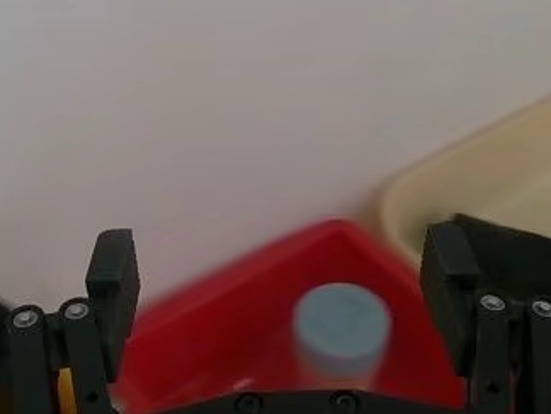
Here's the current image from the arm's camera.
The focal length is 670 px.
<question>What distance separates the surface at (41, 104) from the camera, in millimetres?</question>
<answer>about 282 mm</answer>
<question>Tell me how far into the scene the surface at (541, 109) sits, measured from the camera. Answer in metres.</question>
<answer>about 0.548 m</answer>
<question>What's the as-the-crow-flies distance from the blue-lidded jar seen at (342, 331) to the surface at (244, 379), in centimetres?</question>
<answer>about 10.4 cm</answer>
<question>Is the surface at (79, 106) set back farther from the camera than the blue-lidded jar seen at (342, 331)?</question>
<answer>no</answer>
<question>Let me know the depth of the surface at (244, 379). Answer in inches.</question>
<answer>about 17.1 in</answer>
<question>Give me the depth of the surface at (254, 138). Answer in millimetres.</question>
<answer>about 371 mm</answer>
